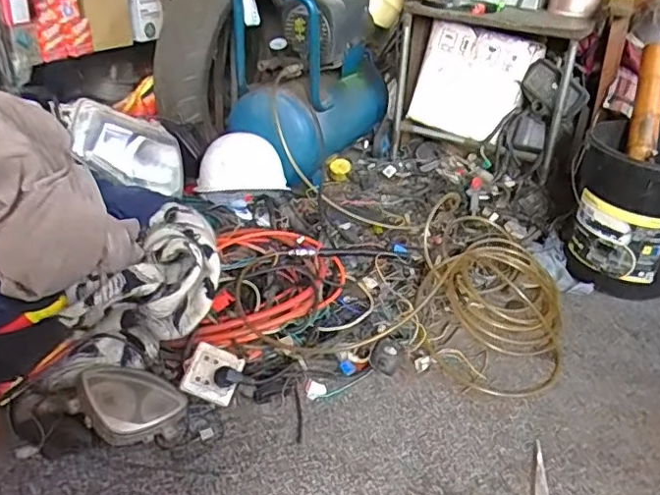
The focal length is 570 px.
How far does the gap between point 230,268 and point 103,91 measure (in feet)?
3.819

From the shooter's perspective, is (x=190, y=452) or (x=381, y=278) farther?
(x=381, y=278)

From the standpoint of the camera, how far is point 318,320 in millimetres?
1098

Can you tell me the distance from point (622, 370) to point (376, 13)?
1734 mm

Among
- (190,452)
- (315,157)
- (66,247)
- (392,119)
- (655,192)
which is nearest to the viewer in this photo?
(190,452)

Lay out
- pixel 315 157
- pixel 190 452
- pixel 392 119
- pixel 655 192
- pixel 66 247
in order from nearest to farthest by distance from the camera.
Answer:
1. pixel 190 452
2. pixel 66 247
3. pixel 655 192
4. pixel 315 157
5. pixel 392 119

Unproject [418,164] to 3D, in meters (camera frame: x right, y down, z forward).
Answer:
(0.284, -0.265, 1.802)

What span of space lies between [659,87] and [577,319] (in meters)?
0.661

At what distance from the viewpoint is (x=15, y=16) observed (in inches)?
60.57

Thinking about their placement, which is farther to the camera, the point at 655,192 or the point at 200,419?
the point at 655,192

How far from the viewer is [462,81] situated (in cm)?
180.2

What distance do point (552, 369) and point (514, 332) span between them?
126 millimetres

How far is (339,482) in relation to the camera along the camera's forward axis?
87.7 cm

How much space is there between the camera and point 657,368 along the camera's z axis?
1134 mm

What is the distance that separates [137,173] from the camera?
4.431 feet

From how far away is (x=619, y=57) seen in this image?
1660 mm

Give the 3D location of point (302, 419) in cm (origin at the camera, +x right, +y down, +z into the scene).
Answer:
(-4.6, 29.1, 97.4)

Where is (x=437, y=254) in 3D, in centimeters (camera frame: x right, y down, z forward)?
(25.9, 1.8, 135.6)

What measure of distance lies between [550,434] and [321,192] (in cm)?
86.2

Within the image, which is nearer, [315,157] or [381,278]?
[381,278]

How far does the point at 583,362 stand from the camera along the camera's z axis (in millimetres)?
1135

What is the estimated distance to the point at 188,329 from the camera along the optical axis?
1033 millimetres

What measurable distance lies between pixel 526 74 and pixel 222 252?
106.9 centimetres
